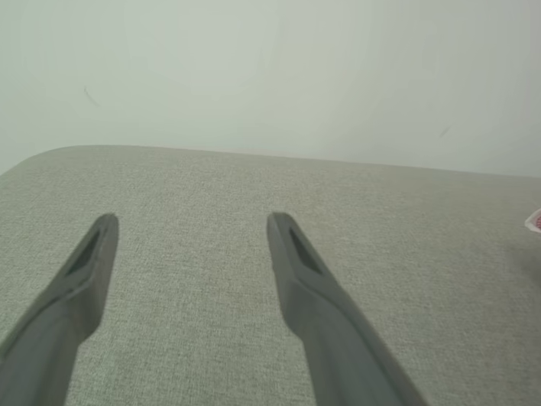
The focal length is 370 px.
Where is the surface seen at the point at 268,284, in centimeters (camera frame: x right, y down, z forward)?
(-0.2, 5.8, 27.3)

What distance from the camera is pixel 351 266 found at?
11.75 inches

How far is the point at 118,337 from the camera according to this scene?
0.719 feet

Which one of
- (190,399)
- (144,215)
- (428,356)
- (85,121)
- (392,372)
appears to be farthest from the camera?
(85,121)

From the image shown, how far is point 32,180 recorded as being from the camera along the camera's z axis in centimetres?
38.4

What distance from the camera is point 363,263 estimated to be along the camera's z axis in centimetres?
30.3

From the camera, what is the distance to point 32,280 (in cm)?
24.7

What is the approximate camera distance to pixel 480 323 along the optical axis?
0.881ft

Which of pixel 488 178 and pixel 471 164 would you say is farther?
pixel 471 164

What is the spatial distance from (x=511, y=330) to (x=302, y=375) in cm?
14.2

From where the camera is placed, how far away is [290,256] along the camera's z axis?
103mm

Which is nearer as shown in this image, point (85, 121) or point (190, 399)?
point (190, 399)

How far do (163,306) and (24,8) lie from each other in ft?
1.939

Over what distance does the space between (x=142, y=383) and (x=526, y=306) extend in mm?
261

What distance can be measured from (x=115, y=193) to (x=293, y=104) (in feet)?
1.189

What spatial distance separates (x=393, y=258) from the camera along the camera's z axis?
31.4 cm

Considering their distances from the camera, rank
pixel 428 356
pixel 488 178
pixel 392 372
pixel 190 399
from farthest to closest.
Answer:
pixel 488 178, pixel 428 356, pixel 190 399, pixel 392 372

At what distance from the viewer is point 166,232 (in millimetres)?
309

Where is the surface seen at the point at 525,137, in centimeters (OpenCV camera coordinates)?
(39.0, -10.2, 66.5)

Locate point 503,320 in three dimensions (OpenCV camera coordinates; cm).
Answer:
(15.0, 7.7, 27.3)

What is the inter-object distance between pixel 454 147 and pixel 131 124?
0.540 meters

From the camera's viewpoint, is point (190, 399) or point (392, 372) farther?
point (190, 399)

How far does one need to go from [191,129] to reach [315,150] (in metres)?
0.216
